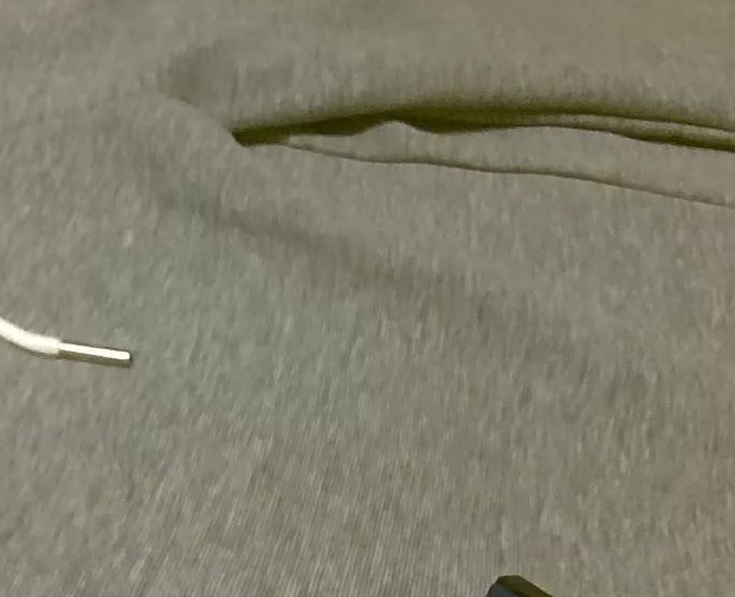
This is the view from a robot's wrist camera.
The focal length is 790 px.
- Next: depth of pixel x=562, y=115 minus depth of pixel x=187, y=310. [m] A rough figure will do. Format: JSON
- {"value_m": 0.09}
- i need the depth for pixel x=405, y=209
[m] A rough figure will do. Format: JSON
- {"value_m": 0.29}
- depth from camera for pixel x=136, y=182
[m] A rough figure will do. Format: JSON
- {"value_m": 0.29}
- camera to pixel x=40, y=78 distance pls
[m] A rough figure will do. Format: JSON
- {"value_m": 0.33}
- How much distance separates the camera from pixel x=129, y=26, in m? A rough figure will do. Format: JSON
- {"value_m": 0.38}
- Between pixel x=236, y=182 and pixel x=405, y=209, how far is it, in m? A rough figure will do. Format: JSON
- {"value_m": 0.06}
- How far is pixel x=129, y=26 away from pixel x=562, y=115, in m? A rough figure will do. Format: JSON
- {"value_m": 0.21}
